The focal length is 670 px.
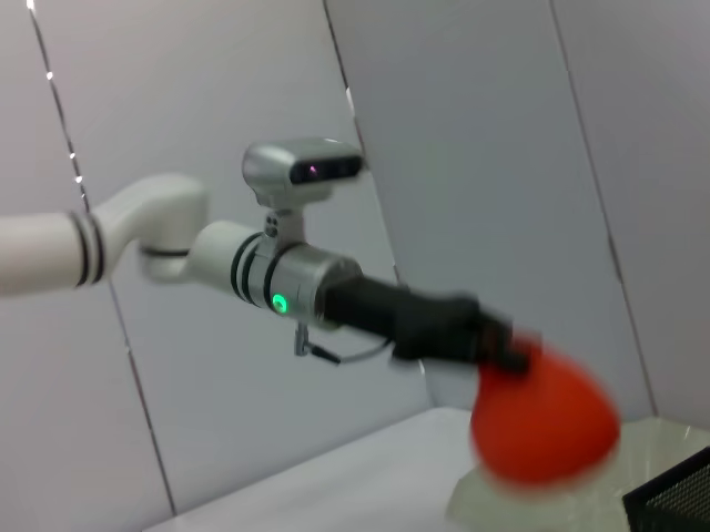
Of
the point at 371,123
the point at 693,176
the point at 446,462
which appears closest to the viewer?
the point at 693,176

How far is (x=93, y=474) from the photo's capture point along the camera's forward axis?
2.797 ft

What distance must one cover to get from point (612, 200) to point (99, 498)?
2.318 ft

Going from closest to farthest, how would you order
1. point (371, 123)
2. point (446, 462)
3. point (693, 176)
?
point (693, 176) → point (446, 462) → point (371, 123)

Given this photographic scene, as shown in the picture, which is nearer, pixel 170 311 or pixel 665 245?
pixel 665 245

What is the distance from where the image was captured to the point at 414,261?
3.293ft

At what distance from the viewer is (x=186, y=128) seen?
0.908 metres

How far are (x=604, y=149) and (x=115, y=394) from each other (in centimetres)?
65.3

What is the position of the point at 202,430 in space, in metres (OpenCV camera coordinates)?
(-0.216, 0.220, 0.911)

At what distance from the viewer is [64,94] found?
0.844 m

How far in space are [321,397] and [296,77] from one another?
470 millimetres

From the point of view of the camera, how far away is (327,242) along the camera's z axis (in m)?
0.995

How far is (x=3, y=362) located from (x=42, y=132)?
28.4 centimetres

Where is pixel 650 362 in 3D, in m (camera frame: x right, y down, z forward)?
(0.297, 0.098, 0.699)

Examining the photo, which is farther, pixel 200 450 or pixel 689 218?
pixel 200 450

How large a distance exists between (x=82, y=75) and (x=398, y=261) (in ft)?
1.652

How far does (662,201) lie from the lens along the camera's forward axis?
0.643 m

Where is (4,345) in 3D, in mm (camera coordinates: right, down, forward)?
(-430, 93, 816)

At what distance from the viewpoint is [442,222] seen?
3.038 feet

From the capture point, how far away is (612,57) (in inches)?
25.56

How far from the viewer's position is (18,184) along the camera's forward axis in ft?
2.693

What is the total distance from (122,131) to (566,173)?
0.553 m

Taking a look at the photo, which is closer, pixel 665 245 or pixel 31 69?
pixel 665 245
